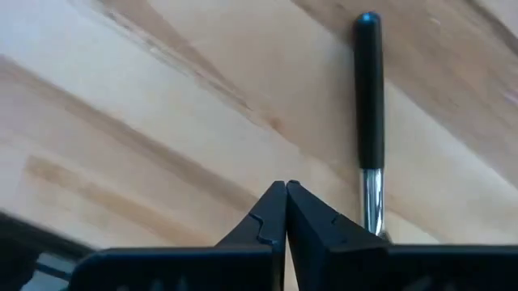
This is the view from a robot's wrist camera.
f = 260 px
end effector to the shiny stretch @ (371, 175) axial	2 centimetres
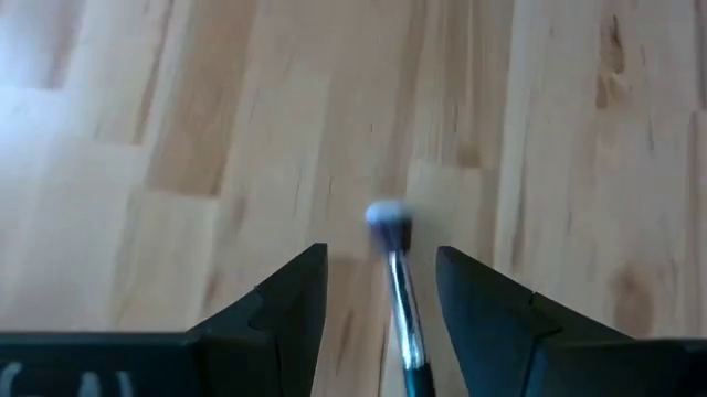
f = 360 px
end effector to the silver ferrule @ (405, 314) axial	3 centimetres
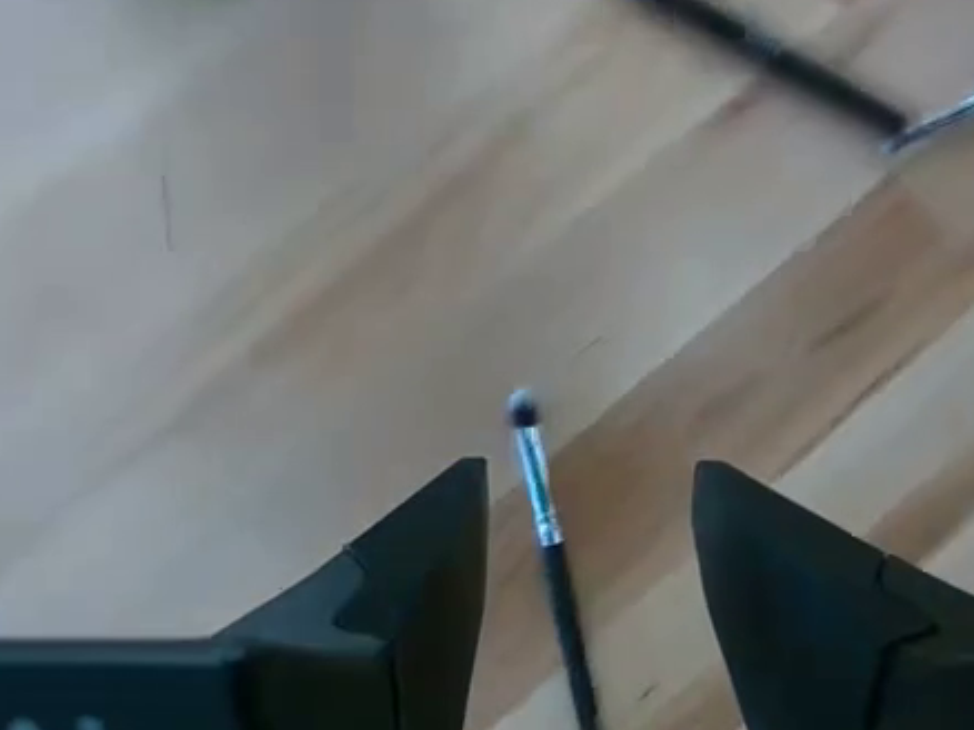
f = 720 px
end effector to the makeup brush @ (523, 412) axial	8 centimetres
